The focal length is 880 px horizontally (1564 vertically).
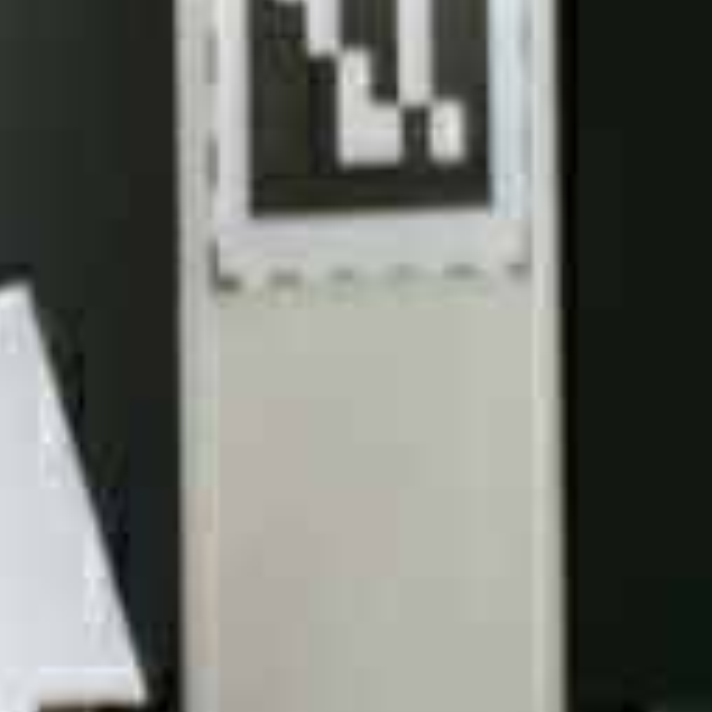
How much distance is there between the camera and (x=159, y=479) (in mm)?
163

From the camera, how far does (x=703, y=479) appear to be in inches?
6.66

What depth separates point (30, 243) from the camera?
0.14 meters

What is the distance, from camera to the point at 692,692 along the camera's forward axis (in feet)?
0.63

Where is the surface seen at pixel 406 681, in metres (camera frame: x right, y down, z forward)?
(0.004, 0.016, 0.077)

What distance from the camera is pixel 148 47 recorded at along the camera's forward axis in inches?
5.15

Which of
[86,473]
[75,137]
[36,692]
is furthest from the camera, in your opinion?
[36,692]

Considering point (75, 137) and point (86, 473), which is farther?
point (86, 473)

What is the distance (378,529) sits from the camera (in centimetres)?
7.6

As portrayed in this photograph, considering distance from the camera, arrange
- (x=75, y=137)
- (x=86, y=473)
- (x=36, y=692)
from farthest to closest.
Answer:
(x=36, y=692) → (x=86, y=473) → (x=75, y=137)

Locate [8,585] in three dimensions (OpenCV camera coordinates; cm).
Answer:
(-6.8, 2.5, 17.2)

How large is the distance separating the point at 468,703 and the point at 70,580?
115mm

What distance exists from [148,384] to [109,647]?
42 mm

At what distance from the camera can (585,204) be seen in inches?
5.70

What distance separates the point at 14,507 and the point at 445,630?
0.369ft

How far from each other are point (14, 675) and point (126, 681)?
0.02 meters

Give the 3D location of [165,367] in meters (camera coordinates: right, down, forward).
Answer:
(-0.033, 0.001, 0.154)

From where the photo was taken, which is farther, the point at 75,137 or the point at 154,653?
the point at 154,653

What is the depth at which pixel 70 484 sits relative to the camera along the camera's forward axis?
0.534 ft

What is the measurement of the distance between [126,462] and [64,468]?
1.1cm

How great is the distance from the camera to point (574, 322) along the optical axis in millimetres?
154

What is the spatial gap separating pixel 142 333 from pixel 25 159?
0.03m

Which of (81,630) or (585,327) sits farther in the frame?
(81,630)
